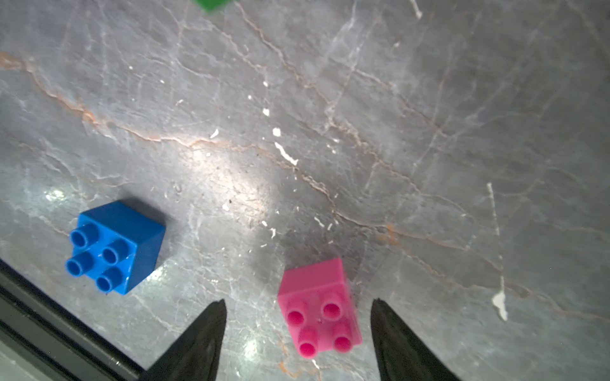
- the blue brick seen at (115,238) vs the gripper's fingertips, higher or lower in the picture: higher
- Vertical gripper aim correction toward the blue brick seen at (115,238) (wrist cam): up
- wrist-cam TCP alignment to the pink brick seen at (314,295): right by 0.6 cm and up by 1.0 cm
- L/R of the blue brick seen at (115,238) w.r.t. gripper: left
